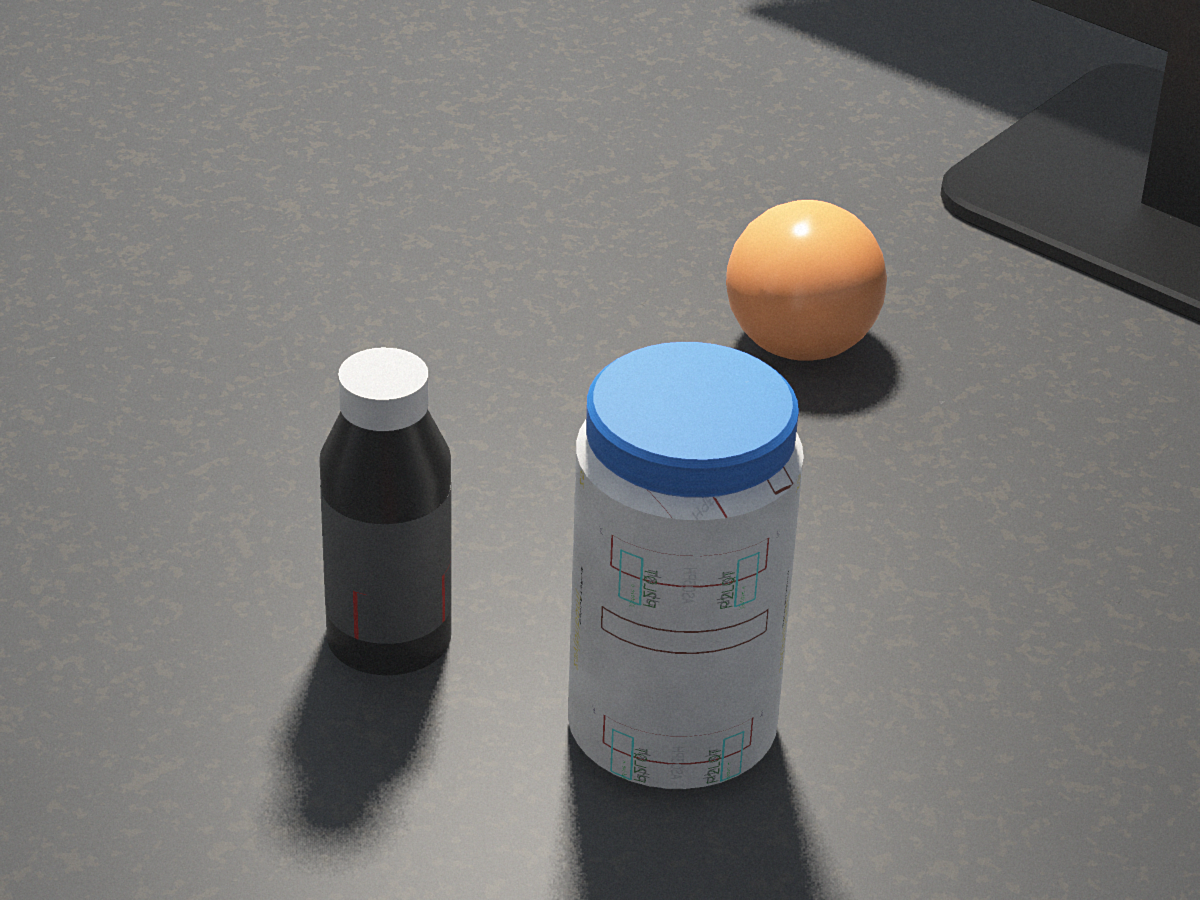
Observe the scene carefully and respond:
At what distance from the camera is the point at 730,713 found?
88.6 centimetres

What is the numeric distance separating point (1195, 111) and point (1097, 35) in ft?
0.648

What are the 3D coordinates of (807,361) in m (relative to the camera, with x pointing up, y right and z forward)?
(0.037, 0.086, 1.114)

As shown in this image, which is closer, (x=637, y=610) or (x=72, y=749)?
(x=637, y=610)

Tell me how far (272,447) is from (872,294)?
9.78 inches

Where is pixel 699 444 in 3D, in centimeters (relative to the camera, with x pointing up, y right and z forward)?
(0.2, 3.1, 83.0)

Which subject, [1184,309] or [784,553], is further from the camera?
[1184,309]

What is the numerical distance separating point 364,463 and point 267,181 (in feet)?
1.132

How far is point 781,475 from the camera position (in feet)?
2.775

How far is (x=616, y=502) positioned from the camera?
83.9 cm

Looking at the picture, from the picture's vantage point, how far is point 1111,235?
1.180 m

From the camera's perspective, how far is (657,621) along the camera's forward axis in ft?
2.815

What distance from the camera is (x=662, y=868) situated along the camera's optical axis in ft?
2.888

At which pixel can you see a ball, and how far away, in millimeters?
(806,280), 1069 millimeters

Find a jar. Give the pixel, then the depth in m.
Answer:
(682, 563), 0.842 m

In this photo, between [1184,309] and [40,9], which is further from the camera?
[40,9]

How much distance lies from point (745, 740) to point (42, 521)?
0.960 ft

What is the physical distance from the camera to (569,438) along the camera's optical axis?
1.066 meters

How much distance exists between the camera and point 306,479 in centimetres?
104.0
